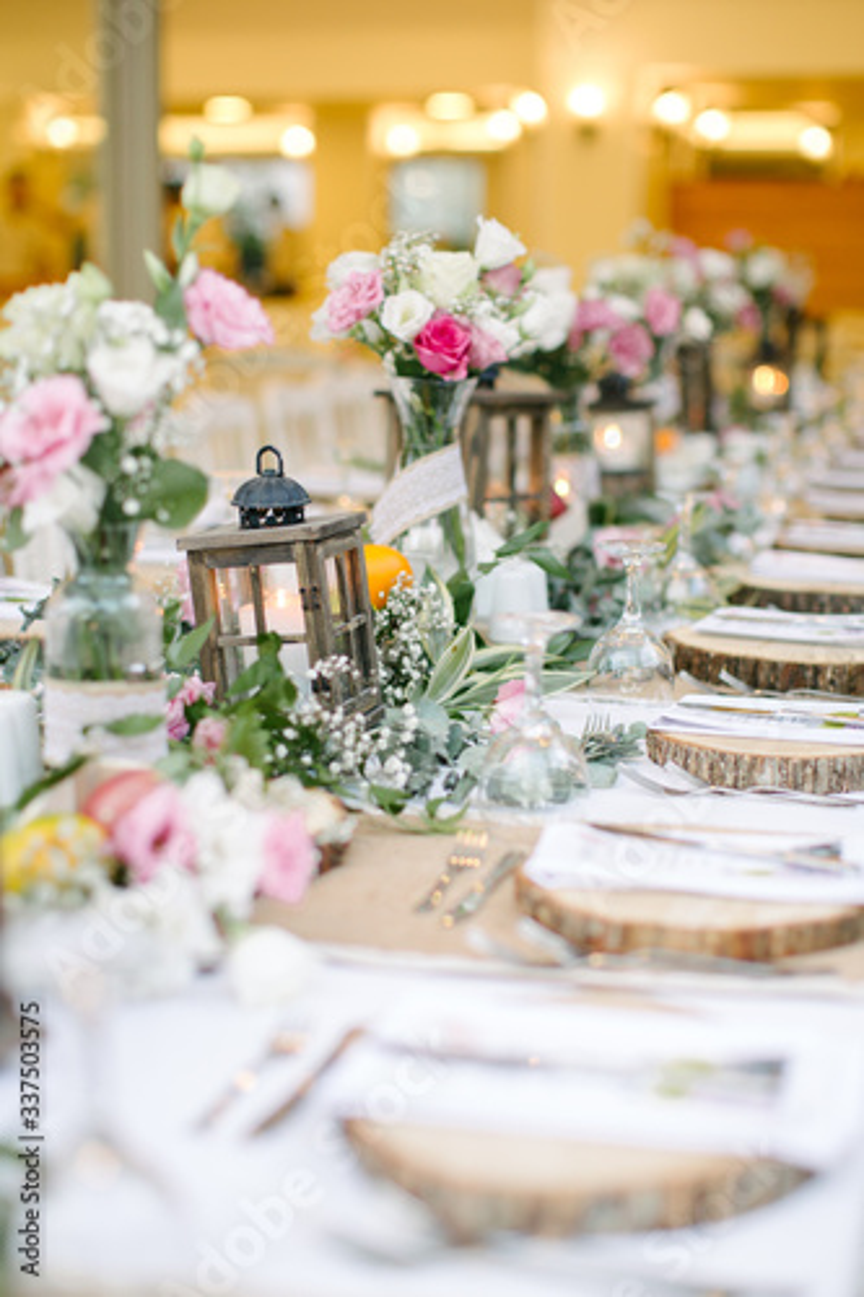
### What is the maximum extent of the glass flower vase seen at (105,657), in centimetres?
17.4 cm

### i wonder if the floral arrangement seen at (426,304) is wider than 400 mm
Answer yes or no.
No

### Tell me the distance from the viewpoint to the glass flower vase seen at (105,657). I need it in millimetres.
1837 mm

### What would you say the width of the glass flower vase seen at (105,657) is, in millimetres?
88 mm

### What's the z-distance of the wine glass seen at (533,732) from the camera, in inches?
79.8 in

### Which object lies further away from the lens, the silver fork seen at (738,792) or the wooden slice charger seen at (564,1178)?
The silver fork

